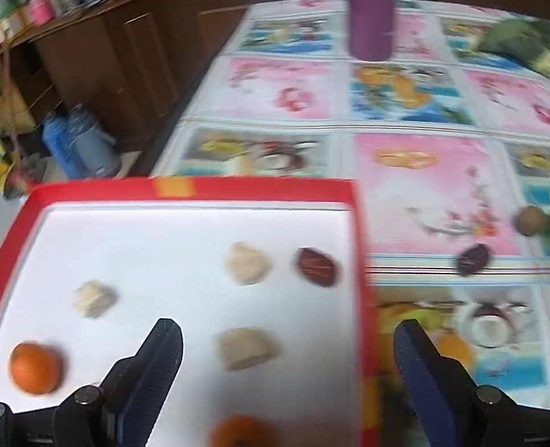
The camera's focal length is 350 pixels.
Q1. Which is the far one, the point at (374, 129) or the point at (495, 399)?
A1. The point at (374, 129).

Q2. Along the viewing direction, how far away is the point at (89, 359) (meters)? Round it.
A2. 0.18 m.

Q3. How far from the camera would you say the point at (183, 430) is (meters)? Round it.
A3. 0.16 m.

